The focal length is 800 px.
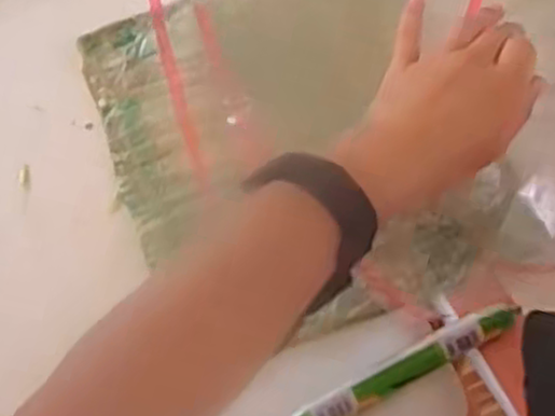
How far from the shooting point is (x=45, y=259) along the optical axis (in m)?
0.498

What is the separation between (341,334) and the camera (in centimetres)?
46.7

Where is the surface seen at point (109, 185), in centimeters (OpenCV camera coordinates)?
(-11.0, -1.5, 51.9)

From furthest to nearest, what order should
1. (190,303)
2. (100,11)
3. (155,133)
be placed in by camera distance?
(100,11), (155,133), (190,303)

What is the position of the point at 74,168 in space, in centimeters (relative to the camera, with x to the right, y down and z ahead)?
(-13.6, -2.6, 52.9)

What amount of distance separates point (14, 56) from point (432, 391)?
37.5 centimetres

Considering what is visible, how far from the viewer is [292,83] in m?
0.552

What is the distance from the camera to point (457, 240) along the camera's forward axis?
0.494 m

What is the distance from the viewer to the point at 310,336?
0.464 meters

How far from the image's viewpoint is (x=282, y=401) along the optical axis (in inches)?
17.31

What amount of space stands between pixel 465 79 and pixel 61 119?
0.900ft

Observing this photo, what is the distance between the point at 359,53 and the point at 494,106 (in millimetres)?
140

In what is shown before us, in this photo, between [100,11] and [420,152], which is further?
[100,11]

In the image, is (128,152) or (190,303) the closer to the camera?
(190,303)

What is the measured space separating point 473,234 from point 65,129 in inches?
11.02

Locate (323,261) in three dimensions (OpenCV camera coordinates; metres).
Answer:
(0.020, 0.023, 0.347)

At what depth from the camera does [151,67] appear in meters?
0.565

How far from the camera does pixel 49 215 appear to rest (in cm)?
51.5

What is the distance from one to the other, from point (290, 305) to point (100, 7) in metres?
0.352

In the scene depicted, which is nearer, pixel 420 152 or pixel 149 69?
pixel 420 152

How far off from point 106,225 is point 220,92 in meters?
0.123

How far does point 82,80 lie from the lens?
1.840 ft

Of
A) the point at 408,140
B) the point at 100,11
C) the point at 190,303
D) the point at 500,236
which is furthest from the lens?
the point at 100,11
